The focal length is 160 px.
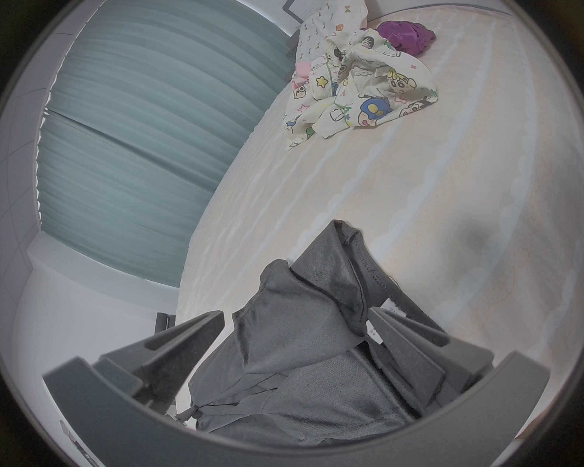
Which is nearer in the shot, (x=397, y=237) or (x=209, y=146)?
(x=397, y=237)

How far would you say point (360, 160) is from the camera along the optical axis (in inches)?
7.01

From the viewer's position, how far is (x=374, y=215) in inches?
5.65

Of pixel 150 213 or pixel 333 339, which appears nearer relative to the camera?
pixel 333 339

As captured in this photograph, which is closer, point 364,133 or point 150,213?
point 364,133

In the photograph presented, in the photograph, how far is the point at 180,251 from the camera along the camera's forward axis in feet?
5.815

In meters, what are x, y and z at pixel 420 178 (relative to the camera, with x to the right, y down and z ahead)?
(0.120, -0.051, 0.116)

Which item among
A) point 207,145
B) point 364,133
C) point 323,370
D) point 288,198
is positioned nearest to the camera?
point 323,370

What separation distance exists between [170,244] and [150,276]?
748 mm

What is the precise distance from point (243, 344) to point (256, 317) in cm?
4.5

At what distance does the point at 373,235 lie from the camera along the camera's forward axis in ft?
0.453

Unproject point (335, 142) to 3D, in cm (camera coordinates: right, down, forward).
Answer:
(7.0, -14.4, 22.6)

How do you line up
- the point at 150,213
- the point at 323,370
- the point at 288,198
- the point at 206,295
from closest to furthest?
1. the point at 323,370
2. the point at 288,198
3. the point at 206,295
4. the point at 150,213

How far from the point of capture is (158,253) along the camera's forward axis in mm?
1654

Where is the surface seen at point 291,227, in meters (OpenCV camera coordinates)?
(0.000, -0.008, 0.233)

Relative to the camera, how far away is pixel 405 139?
137mm

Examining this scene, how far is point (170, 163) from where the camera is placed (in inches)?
45.60

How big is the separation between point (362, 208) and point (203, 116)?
60.61 inches

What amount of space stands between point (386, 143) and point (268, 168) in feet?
0.996

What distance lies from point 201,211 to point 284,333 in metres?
1.739

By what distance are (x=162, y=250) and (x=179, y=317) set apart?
140.6 centimetres

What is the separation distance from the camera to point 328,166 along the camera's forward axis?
0.218 metres

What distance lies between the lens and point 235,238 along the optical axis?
0.393m
